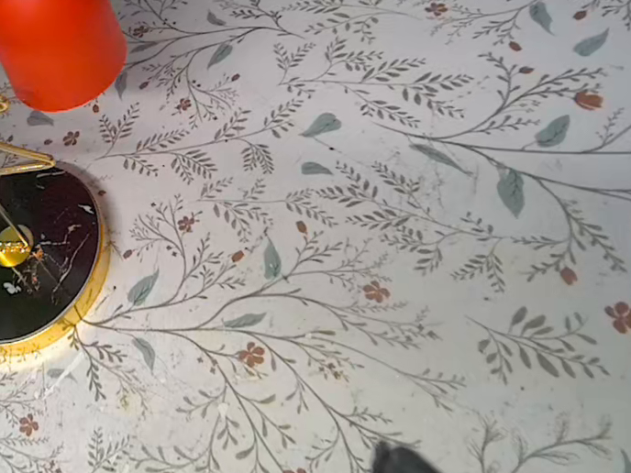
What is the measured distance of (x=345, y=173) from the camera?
50.6cm

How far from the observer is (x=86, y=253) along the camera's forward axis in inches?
17.95

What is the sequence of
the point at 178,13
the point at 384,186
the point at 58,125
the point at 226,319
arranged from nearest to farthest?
the point at 226,319 < the point at 384,186 < the point at 58,125 < the point at 178,13

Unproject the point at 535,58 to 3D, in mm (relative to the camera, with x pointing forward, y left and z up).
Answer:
(546, -154, 129)

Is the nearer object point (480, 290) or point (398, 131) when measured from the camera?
point (480, 290)

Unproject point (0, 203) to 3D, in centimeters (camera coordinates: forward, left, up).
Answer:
(46.9, 25.2, 1.9)

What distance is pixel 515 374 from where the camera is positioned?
1.449 ft

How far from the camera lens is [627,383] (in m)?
0.441

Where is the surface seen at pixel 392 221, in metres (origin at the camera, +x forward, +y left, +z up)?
(0.487, -0.047, 0.012)

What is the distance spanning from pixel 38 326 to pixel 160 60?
264mm

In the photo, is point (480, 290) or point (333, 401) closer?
point (333, 401)

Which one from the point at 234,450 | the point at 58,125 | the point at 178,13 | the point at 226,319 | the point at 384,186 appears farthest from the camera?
the point at 178,13

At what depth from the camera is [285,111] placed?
534 mm

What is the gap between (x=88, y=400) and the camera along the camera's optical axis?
42.8 centimetres

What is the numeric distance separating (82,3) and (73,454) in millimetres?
280

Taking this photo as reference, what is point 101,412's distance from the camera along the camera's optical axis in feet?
1.395

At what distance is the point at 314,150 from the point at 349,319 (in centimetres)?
12.8

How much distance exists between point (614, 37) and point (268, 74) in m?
0.243

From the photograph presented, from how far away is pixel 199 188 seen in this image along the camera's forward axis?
0.503 meters

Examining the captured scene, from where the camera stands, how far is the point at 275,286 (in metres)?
0.466

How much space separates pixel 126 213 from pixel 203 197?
0.210 feet

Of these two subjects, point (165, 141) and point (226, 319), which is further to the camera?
point (165, 141)

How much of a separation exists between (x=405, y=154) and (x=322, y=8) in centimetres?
16.2
